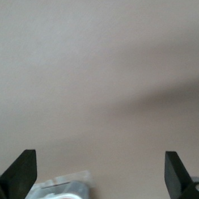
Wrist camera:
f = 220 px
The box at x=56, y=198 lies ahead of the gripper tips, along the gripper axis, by 13.8 centimetres.
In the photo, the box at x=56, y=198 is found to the left of the gripper.
